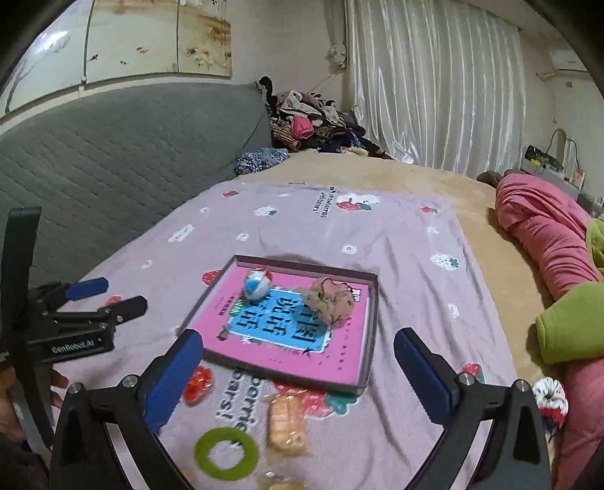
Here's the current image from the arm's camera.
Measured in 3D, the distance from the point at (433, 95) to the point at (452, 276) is 237.3 cm.
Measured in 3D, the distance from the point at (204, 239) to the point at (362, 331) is 47.1 cm.
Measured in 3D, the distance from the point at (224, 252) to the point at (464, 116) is 273.1 cm.
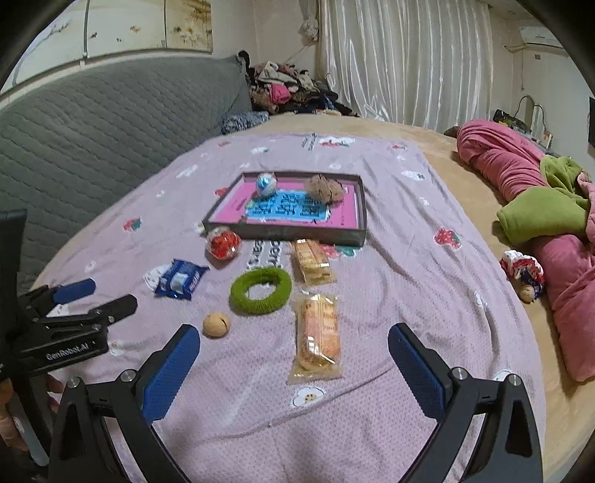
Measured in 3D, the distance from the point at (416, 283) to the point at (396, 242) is 10.1 cm.
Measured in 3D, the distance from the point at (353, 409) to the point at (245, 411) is 10.8 cm.
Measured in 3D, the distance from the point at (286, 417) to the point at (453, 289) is 28.7 cm.
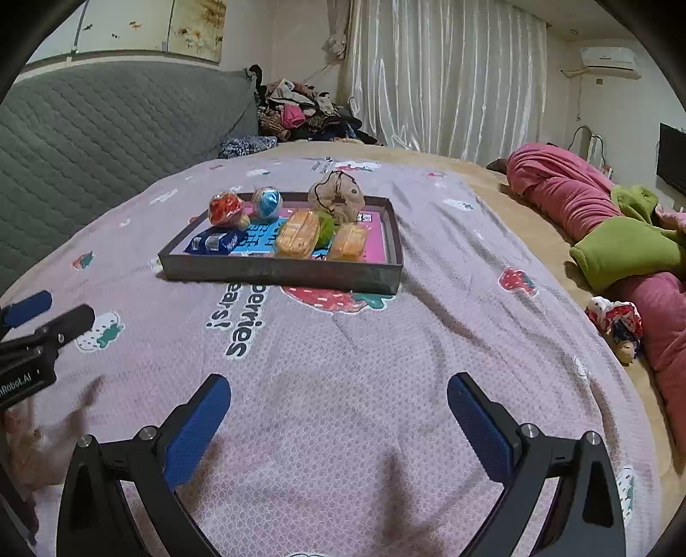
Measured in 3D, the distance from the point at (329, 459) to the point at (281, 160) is 91.0 cm.
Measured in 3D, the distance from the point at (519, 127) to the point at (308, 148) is 249.1 cm.
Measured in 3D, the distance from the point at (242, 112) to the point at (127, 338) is 160.4 cm.
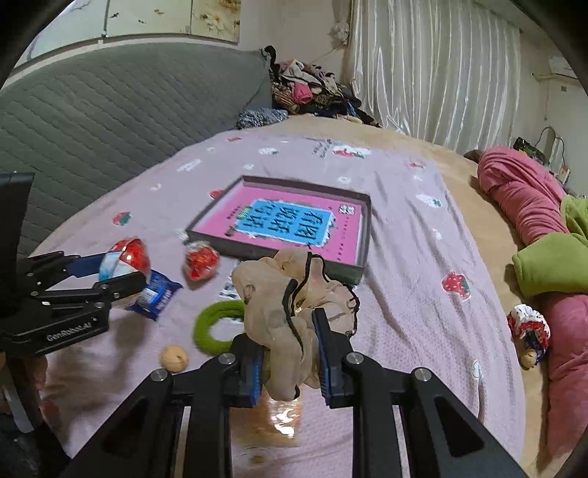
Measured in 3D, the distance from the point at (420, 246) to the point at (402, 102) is 235.3 cm.
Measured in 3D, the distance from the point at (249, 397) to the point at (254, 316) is 3.7 cm.
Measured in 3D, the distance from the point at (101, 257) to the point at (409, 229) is 50.3 cm.
